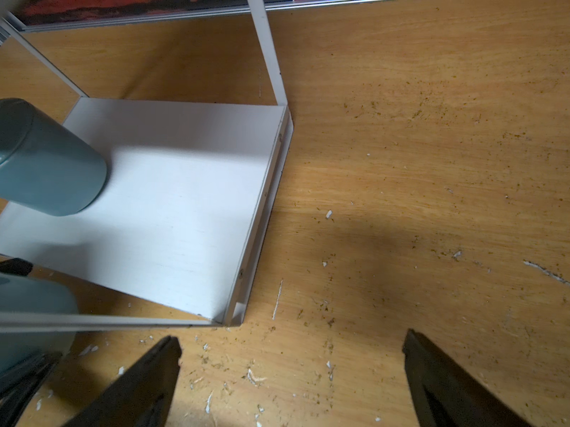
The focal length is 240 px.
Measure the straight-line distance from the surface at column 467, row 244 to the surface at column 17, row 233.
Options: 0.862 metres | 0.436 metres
0.436 metres
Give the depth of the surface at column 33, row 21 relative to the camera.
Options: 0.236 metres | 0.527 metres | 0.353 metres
0.527 metres
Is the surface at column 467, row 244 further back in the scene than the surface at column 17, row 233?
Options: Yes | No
No
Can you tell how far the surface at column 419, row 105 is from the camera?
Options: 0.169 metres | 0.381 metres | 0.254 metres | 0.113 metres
0.254 metres
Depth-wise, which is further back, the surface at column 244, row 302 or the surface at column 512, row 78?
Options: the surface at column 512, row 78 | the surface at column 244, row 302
the surface at column 512, row 78
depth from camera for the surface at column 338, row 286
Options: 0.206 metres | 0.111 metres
0.206 metres
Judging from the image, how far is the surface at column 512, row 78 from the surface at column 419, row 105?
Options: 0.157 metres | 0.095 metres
0.095 metres
